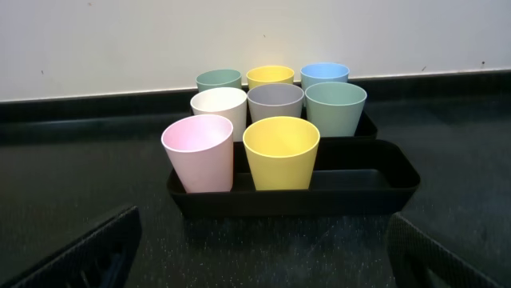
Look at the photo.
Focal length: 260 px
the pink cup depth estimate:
24 cm
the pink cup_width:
7 cm
